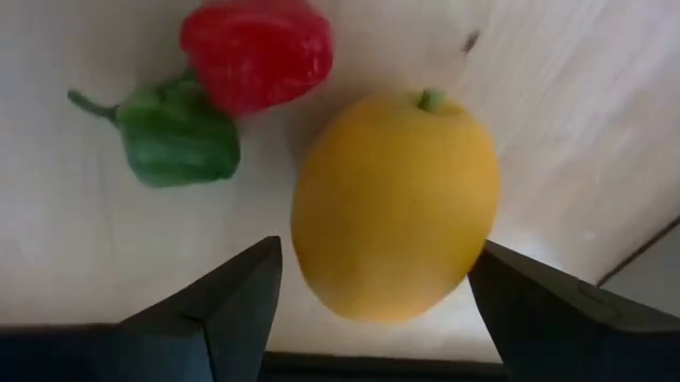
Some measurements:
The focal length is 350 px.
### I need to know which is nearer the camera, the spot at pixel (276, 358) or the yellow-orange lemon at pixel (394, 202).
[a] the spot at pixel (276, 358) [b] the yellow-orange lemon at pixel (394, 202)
b

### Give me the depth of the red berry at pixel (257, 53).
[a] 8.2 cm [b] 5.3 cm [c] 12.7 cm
a

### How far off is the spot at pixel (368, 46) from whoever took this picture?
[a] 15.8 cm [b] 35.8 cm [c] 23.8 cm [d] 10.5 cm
d

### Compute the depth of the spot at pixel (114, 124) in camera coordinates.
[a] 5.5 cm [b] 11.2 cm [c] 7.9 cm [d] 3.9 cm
b

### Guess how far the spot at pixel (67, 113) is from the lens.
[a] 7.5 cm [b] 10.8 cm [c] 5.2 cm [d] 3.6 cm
b

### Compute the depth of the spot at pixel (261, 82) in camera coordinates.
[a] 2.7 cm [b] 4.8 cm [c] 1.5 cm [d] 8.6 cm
d

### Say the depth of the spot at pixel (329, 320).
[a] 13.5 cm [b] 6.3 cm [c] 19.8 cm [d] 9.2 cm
c

